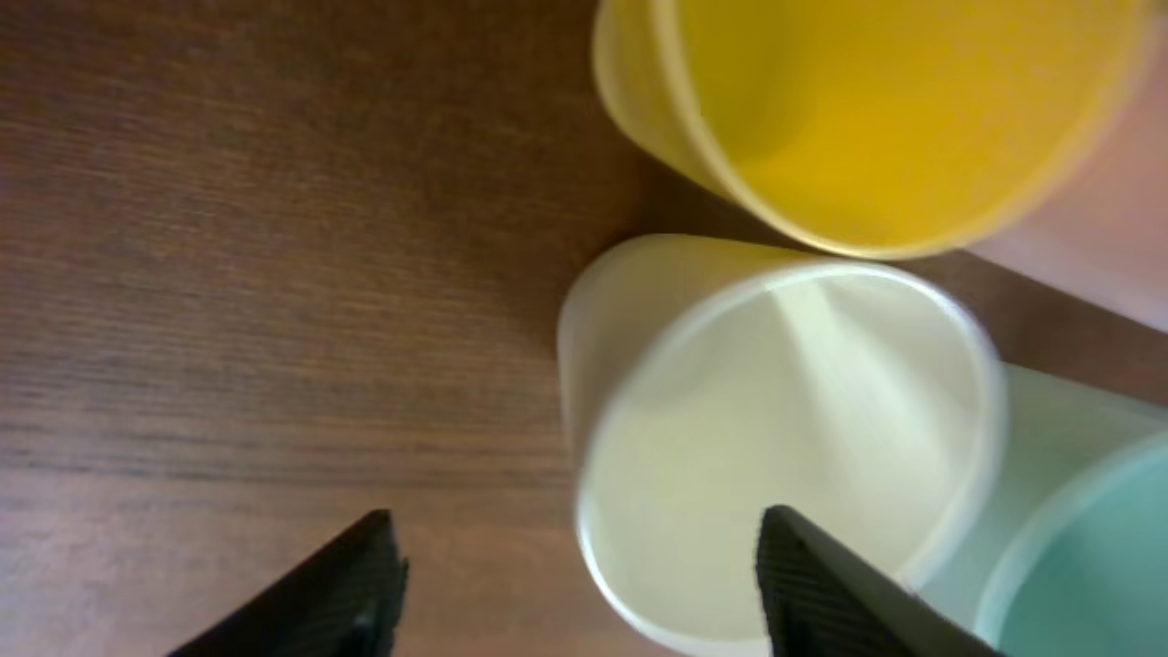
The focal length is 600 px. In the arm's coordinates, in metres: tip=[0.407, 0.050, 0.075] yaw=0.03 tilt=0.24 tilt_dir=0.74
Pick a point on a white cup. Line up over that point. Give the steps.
White cup: at (749, 349)
Spot straight below the gripper: (531, 361)
Error right in the picture ≈ 0.060 m
Error up in the picture ≈ 0.005 m
Picture right, in the arm's axes = (cos(yaw), sin(yaw)) = (cos(0.03), sin(0.03)) = (1.000, 0.030)
Picture up, in the arm's axes = (-sin(yaw), cos(yaw)) = (-0.030, 1.000)
Move = error right × picture right + error up × picture up = 0.060 × (1.000, 0.030) + 0.005 × (-0.030, 1.000) = (0.060, 0.007) m
Goal = tip + move = (0.407, 0.050) + (0.060, 0.007) = (0.467, 0.057) m
Length of the move = √(0.060² + 0.007²) = 0.060 m
Lined up before moving (within 0.02 m)? 0.060 ≥ 0.02, so no
